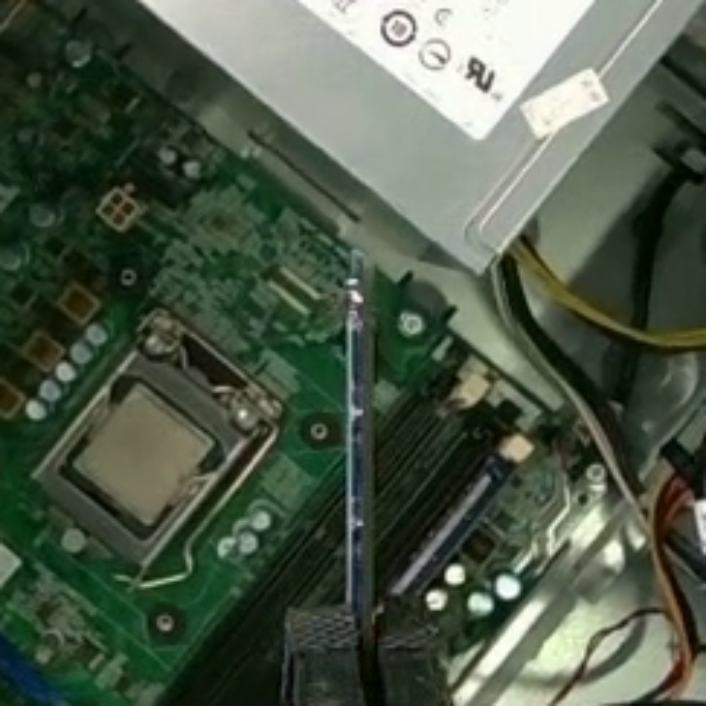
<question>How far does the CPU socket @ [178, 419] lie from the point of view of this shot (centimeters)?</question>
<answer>Roughly 34.4 cm.</answer>
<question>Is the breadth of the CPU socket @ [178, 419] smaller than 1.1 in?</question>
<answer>No.</answer>
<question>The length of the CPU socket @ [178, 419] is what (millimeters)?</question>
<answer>Roughly 66 mm.</answer>
